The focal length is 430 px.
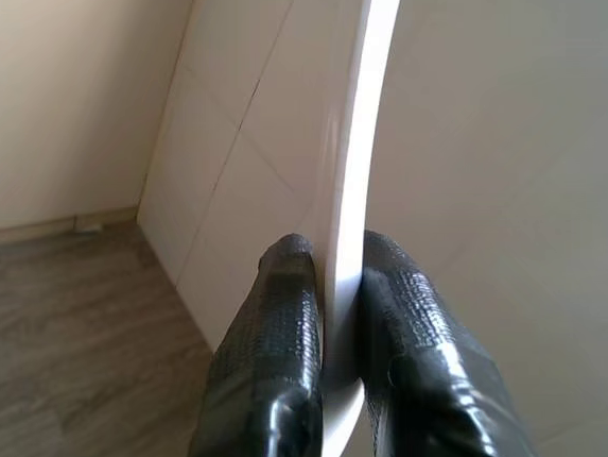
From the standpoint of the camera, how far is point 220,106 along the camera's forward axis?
764mm

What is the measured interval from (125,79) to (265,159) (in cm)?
33.0

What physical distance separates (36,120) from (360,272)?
2.808ft

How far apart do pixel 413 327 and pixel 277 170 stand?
62.6 centimetres

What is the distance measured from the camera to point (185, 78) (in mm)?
830

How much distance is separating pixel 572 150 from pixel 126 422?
797 millimetres

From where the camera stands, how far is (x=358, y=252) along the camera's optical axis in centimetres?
7.2

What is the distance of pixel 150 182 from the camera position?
3.299 ft

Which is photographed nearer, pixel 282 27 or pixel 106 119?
pixel 282 27

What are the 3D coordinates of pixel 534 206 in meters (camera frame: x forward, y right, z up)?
(0.404, 0.215, 0.020)

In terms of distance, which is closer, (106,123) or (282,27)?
(282,27)

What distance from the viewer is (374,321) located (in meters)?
0.066

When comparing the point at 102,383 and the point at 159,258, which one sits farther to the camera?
the point at 159,258

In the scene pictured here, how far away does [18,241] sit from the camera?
2.728 ft

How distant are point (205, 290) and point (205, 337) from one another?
10.3 centimetres

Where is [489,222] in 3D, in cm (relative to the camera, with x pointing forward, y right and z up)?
(43.5, 18.7, 0.6)

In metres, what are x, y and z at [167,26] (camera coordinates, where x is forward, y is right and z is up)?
(0.760, -0.249, 0.367)

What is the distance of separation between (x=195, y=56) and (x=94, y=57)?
17.6cm

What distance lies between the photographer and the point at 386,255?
0.243 ft

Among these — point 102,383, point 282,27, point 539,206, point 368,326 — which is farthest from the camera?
point 102,383

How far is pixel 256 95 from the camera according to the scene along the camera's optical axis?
688 mm

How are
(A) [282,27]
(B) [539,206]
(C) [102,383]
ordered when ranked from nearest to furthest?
(B) [539,206] → (A) [282,27] → (C) [102,383]

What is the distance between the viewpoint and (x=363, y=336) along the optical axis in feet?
0.236
